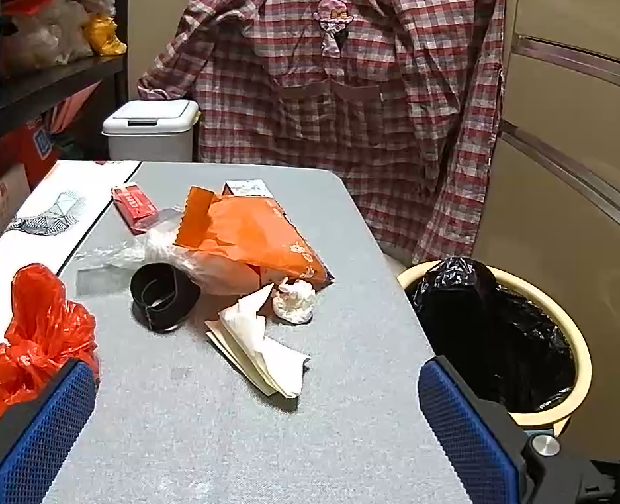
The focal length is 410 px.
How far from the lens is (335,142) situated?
3.406 ft

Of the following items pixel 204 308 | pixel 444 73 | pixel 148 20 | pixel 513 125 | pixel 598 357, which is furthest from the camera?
pixel 148 20

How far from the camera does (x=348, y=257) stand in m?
0.475

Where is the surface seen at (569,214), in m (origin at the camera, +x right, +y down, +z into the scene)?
(0.404, -0.054, 0.537)

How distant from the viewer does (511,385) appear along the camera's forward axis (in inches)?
19.87

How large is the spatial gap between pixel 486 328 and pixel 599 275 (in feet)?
0.628

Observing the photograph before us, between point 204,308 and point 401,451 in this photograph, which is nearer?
point 401,451

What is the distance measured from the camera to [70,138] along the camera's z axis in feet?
2.685

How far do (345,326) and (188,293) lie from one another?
0.146 metres

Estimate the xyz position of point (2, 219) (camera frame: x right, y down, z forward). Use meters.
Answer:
(-0.446, -0.047, 0.470)

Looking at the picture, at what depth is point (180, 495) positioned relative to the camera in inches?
8.35

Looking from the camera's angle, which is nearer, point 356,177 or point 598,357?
point 598,357

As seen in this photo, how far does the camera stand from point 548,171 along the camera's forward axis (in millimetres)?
582

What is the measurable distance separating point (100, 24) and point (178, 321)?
0.845m

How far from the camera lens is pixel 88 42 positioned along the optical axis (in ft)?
2.599

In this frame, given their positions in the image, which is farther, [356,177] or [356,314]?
[356,177]

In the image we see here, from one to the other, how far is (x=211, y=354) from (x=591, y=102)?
0.603m

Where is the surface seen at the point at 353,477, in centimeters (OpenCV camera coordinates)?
(3.3, 15.1, 24.5)

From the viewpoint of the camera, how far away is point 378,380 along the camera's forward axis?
1.060ft

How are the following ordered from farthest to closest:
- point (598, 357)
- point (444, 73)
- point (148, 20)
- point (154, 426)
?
point (148, 20), point (444, 73), point (598, 357), point (154, 426)

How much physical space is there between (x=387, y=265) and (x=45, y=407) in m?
0.424

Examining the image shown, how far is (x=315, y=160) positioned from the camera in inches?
42.71

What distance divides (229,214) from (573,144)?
0.522 metres
